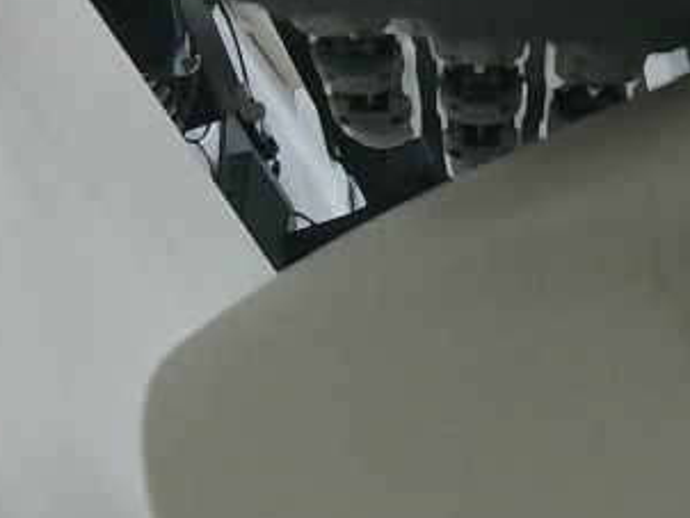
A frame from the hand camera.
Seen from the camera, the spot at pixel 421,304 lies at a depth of 11.2 cm.
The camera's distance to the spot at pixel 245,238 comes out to 80.5 cm.
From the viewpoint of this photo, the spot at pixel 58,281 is 53.4 cm away.
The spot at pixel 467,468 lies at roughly 10.9 cm from the camera.
